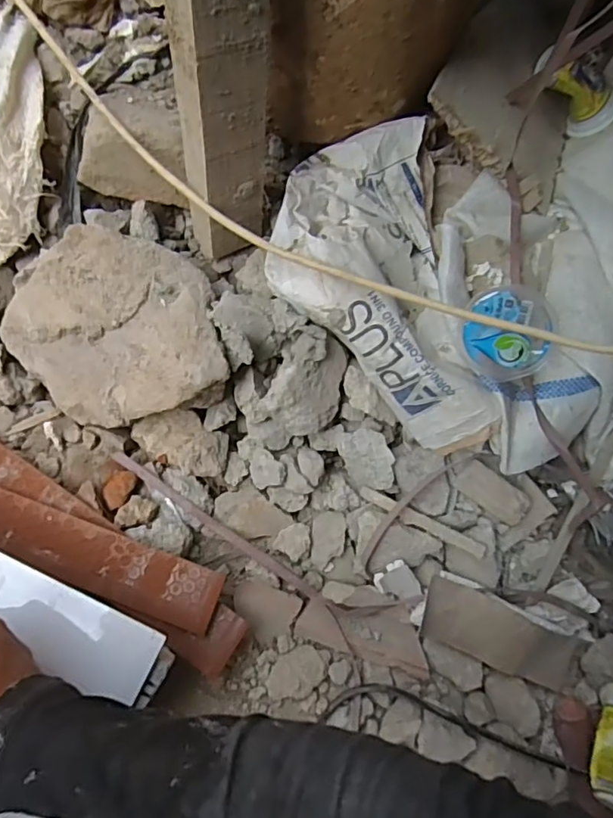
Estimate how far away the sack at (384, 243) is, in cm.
48.6
